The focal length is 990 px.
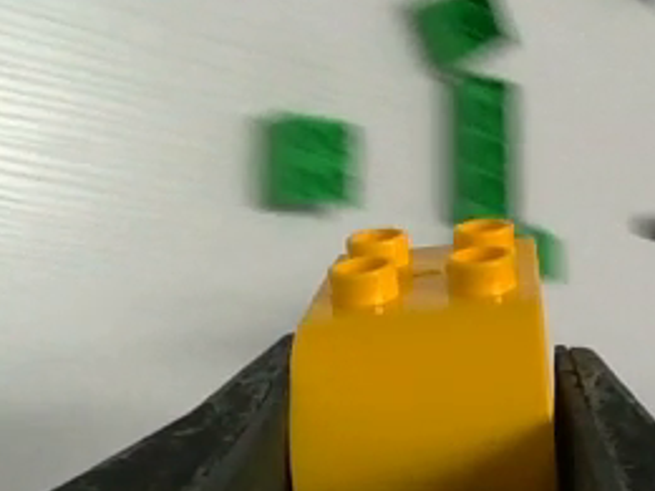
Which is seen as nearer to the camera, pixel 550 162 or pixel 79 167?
pixel 79 167

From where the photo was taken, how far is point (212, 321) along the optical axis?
359 mm

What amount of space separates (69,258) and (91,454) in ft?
0.21

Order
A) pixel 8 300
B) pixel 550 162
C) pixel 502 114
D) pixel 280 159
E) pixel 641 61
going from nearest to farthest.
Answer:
pixel 8 300, pixel 280 159, pixel 502 114, pixel 550 162, pixel 641 61

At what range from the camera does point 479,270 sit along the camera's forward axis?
134mm

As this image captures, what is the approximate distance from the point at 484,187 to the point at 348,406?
308mm

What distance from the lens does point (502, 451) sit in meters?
0.12

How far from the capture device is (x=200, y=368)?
1.167 ft

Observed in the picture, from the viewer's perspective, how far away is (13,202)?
1.057ft

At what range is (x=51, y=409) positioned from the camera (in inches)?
12.87

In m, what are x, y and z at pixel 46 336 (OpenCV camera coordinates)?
(-0.087, 0.029, 0.326)

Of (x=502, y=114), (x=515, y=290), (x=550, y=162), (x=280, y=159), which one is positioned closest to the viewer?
(x=515, y=290)

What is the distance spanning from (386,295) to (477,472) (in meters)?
0.03

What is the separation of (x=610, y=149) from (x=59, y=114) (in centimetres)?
27.7

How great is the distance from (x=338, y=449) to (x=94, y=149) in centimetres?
23.2

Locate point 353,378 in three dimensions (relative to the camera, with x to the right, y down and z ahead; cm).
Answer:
(0.4, 1.7, 12.7)

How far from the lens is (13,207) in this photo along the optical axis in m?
0.32

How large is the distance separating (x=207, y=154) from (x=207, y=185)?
0.035 ft

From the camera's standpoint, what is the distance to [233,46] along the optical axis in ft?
1.20

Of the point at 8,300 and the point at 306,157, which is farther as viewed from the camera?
the point at 306,157

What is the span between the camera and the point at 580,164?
47.4cm

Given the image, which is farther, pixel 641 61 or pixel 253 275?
pixel 641 61

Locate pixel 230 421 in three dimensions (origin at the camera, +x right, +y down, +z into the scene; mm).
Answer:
(-10, 19, 109)
